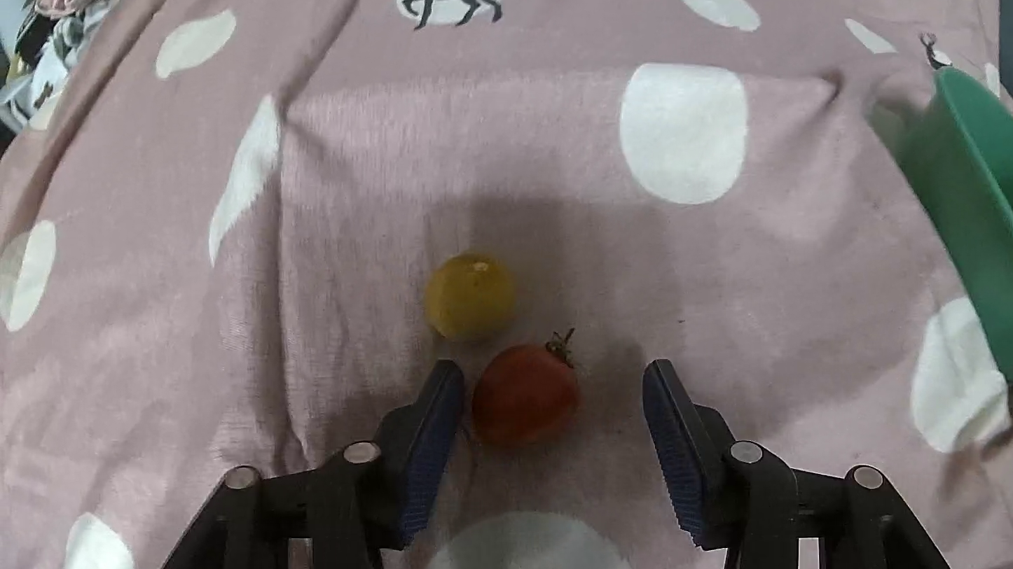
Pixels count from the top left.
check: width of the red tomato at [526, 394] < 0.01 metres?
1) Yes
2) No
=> 2
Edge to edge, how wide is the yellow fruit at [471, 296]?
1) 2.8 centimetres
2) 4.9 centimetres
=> 1
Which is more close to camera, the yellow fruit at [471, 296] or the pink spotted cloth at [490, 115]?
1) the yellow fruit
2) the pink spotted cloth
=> 1
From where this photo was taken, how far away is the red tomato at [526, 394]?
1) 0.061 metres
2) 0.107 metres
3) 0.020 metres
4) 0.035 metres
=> 2
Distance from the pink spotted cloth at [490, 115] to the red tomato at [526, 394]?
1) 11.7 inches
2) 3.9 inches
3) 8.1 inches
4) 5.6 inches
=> 2
